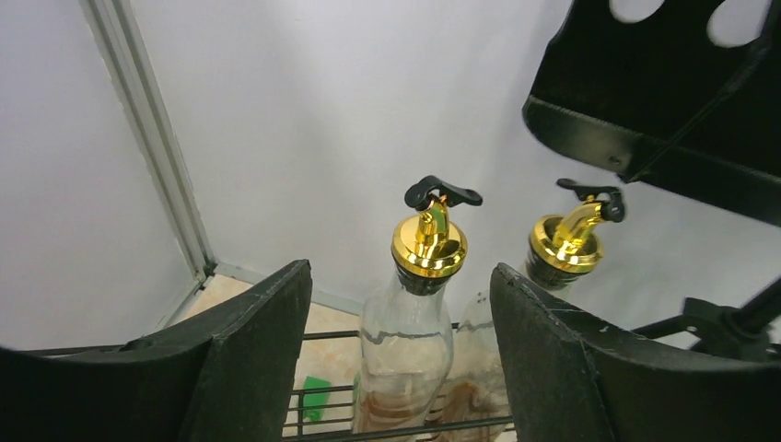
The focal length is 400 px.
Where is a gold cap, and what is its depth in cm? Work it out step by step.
Pixel: (429, 239)
Opposite edges: (405, 220), (466, 238)
Size in the image = √((466 - 405)² + (238 - 220)²) = 64 px
Physical size ≈ 3.0 cm
Distance = focal length × physical size / size in the image = 400 × 3.0 / 64 = 18.8 cm
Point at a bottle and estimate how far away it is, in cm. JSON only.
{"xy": [405, 317], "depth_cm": 21.3}
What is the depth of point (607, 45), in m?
0.195
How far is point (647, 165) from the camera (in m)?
0.198
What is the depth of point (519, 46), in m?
0.343
